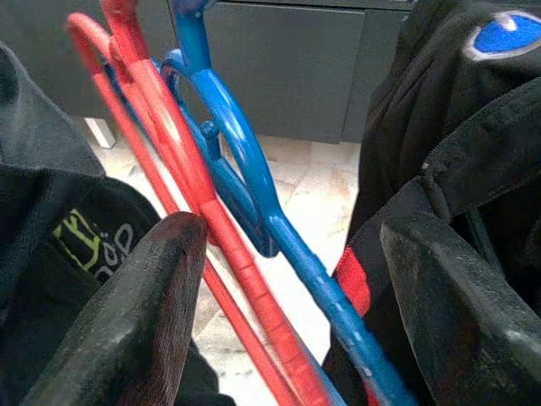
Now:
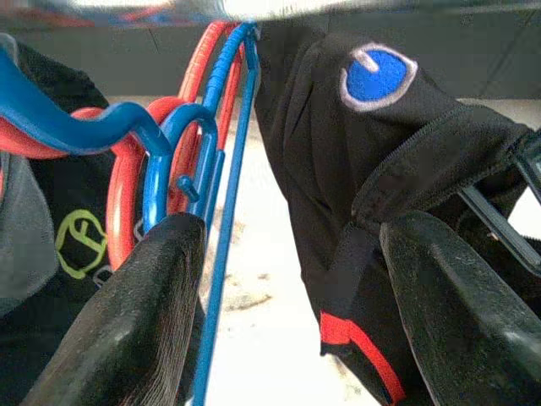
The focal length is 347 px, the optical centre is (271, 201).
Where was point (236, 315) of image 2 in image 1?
[233, 359]
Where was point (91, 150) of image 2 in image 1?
moved
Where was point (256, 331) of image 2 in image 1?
[253, 379]
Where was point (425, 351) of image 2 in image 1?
on the gripper
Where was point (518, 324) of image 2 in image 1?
on the gripper
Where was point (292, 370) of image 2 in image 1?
out of view
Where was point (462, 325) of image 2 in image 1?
on the gripper
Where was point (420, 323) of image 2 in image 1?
on the gripper
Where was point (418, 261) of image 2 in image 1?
on the gripper
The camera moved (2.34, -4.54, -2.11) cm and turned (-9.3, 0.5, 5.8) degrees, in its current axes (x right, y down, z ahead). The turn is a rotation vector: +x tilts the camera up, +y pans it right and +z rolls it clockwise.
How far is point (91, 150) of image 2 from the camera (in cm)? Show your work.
Match in image 1: it moved, so can't triangulate
Depth ≈ 8.2 cm
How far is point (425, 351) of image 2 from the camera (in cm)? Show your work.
Match in image 1: it moves with the camera, so can't triangulate
Depth ≈ 7.5 cm
